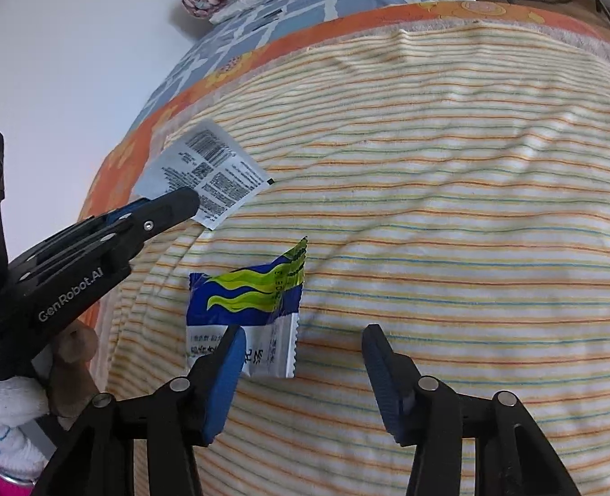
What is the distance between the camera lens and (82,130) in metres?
0.609

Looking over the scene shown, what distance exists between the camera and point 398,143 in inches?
6.00

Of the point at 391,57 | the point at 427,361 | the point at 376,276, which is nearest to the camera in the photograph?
the point at 427,361

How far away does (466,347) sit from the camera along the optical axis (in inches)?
3.89

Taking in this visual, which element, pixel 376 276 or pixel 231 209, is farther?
pixel 231 209

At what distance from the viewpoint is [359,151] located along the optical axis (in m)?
0.163

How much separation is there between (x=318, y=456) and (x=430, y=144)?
17.7 centimetres

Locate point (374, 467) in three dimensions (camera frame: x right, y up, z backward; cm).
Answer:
(3.2, -9.9, -9.4)

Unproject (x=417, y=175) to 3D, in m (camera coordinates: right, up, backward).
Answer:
(0.061, 0.040, -0.139)

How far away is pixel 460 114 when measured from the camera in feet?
0.458

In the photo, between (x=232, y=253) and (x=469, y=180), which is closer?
(x=469, y=180)

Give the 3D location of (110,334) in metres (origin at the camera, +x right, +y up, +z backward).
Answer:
(-0.203, -0.087, -0.227)

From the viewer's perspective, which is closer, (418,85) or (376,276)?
(376,276)

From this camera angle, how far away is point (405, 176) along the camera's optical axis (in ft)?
0.465

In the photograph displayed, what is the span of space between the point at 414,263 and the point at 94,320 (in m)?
0.396

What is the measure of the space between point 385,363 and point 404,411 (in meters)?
0.021

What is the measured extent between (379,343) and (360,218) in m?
0.070

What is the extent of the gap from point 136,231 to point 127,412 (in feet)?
0.266

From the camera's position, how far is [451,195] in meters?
0.126

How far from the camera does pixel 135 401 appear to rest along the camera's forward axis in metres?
0.065

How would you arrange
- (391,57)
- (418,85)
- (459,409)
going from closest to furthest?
(459,409) → (418,85) → (391,57)

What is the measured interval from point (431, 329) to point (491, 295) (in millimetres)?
32

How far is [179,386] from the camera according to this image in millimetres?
71
